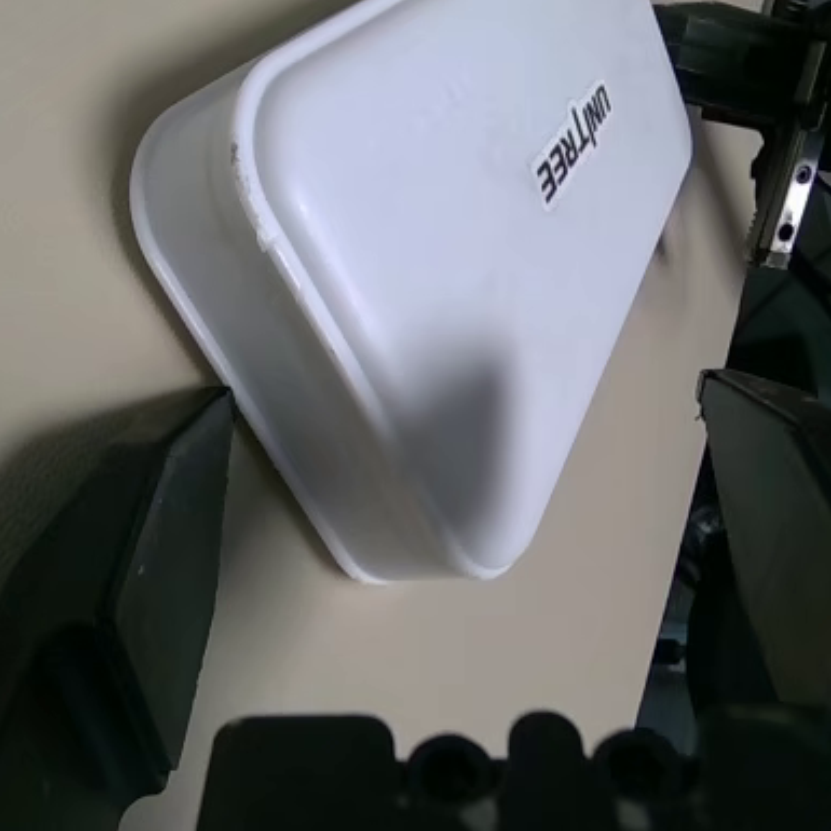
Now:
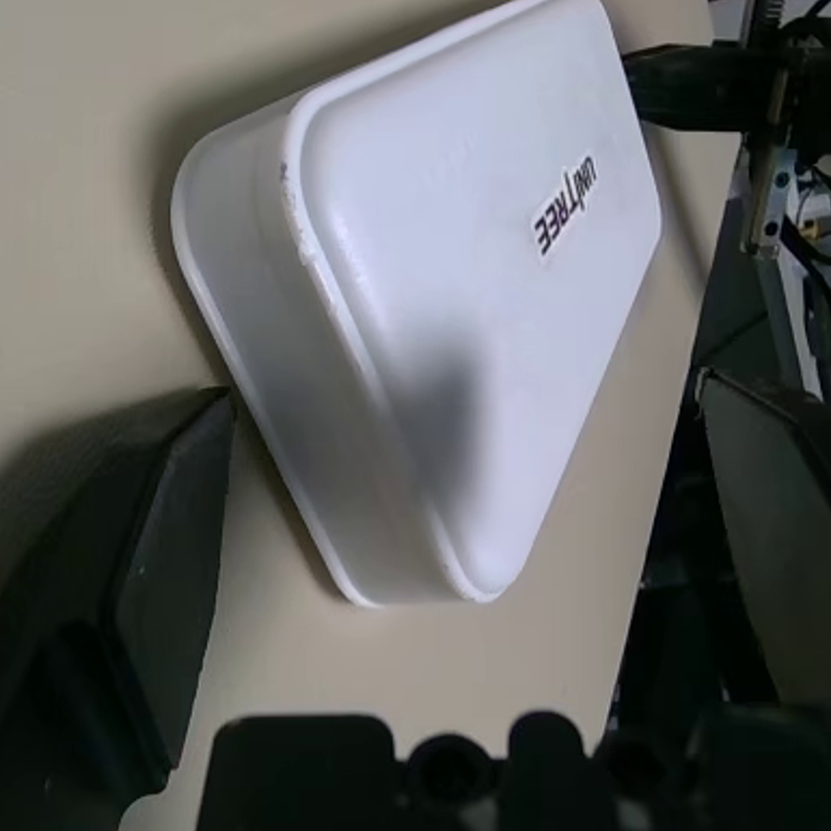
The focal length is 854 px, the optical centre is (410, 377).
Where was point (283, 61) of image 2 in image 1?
[255, 15]
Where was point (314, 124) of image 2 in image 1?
[268, 94]
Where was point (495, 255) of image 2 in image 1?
[491, 211]
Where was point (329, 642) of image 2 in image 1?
[337, 620]
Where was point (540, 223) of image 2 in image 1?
[543, 168]
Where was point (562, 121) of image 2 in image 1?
[569, 51]
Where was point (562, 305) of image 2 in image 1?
[572, 254]
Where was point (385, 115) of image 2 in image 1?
[353, 74]
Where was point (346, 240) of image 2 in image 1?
[310, 221]
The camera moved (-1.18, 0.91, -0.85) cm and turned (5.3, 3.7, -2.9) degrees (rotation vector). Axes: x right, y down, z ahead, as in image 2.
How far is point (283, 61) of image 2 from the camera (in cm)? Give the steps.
In image 1: (255, 15)
Lens distortion: small
Corrected for the turn = (255, 15) rotated by (-5.3, -3.7, 2.9) degrees = (220, 92)
Disparity in x = 220 − 283 = -63 px
Pixels from centre = 220 − 410 = -190 px
Depth = (focal length × move right − pixels from centre × move ahead) ÷ disparity = (854 × (-1.18) − (-190) × (-0.85)) ÷ (-63) = (-1007.72 − 161.5) ÷ (-63) = -1169.22 ÷ (-63) = 18.6 cm
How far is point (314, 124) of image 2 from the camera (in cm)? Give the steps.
In image 1: (268, 94)
Lens distortion: small
Corrected for the turn = (268, 94) rotated by (-5.3, -3.7, 2.9) degrees = (228, 168)
Disparity in x = 228 − 314 = -86 px
Pixels from centre = 228 − 410 = -182 px
Depth = (focal length × move right − pixels from centre × move ahead) ÷ disparity = (854 × (-1.18) − (-182) × (-0.85)) ÷ (-86) = (-1007.72 − 154.7) ÷ (-86) = -1162.42 ÷ (-86) = 13.5 cm
